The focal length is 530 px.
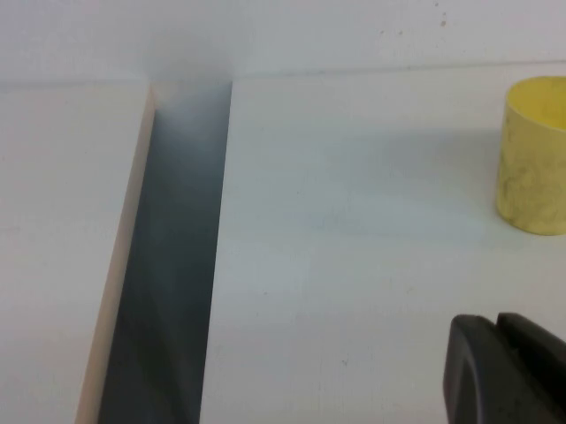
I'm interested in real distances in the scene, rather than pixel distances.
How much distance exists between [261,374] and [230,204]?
159 millimetres

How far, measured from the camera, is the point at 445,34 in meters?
0.563

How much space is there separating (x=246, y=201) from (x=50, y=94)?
308mm

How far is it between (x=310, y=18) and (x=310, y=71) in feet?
0.193

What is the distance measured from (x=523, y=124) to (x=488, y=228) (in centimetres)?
8.2

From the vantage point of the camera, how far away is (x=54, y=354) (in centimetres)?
32.1

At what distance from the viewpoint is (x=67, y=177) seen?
46.7cm

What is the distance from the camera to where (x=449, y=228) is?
38.2 cm

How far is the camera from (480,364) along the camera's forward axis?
0.292 ft

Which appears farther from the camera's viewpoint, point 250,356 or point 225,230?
point 225,230

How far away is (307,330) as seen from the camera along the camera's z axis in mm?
320

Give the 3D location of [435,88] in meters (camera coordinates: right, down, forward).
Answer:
(0.159, -0.133, 0.547)

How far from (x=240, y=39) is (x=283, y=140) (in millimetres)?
148

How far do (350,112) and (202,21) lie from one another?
0.182m

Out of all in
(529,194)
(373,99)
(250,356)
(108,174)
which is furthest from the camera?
(373,99)

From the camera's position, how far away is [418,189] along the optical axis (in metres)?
0.420

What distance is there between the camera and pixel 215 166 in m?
0.665

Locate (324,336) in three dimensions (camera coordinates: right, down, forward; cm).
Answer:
(2.6, 7.0, 31.5)

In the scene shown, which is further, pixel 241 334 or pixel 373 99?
pixel 373 99

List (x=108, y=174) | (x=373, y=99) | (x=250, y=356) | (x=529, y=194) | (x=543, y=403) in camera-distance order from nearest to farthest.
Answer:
(x=543, y=403), (x=250, y=356), (x=529, y=194), (x=108, y=174), (x=373, y=99)

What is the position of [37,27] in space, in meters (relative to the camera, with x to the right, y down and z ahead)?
(-0.252, -0.200, 0.561)

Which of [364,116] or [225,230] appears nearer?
[225,230]

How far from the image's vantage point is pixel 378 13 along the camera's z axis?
1.798 ft
